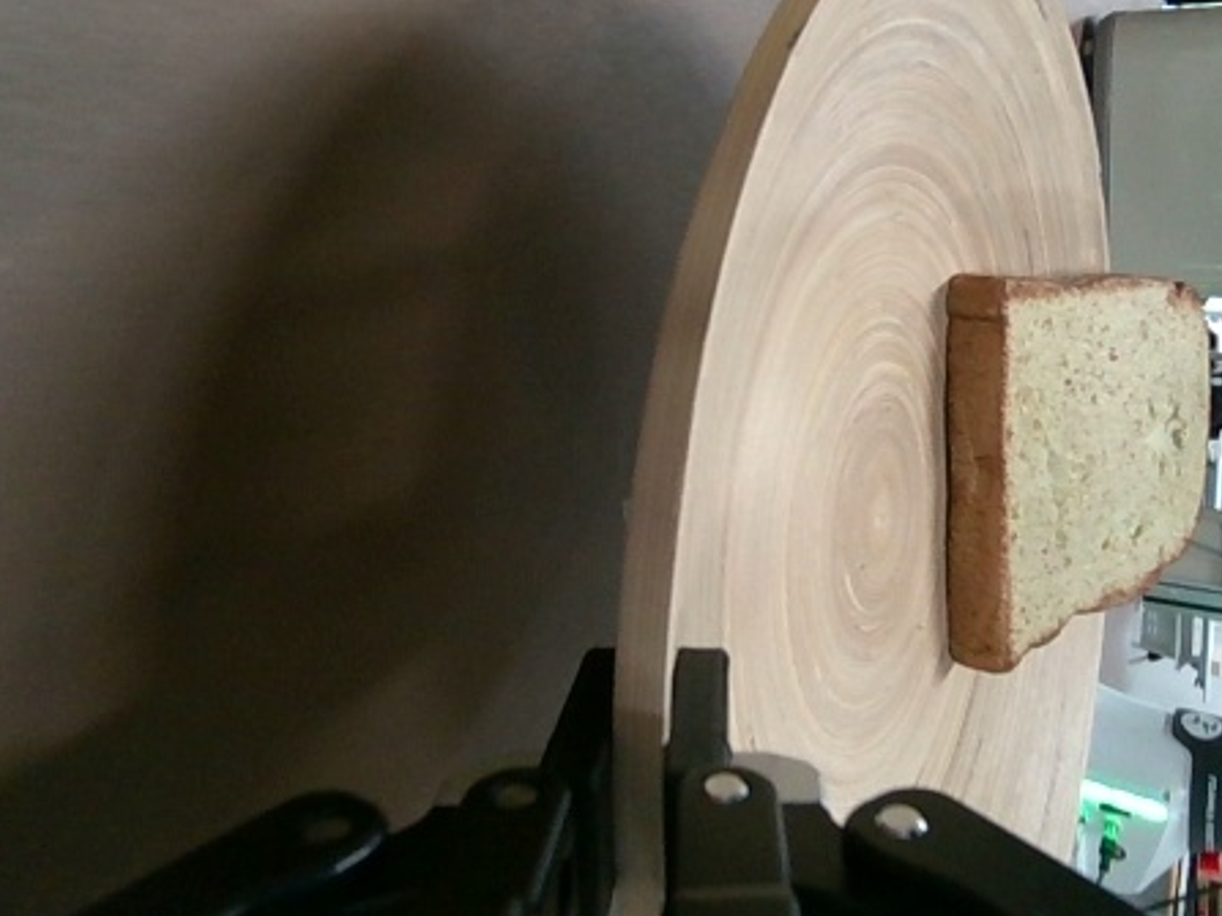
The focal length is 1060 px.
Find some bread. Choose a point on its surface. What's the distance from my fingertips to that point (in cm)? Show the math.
Where the fingertips would meet: at (653, 710), depth: about 16.4 cm
Bread: at (1078, 378), depth: about 30.2 cm
Forward = object depth - fingertip depth = 30.2 - 16.4 = 13.8 cm
Right of the fingertips: about 11.3 cm
Down from the fingertips: about -4.3 cm
Straight-line distance = sqrt(forward^2 + right^2 + down^2) = sqrt(13.8^2 + 11.3^2 + (-4.3)^2) = 18.3 cm
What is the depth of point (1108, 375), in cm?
31.3
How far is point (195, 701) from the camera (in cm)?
16.8
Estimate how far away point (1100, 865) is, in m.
1.023
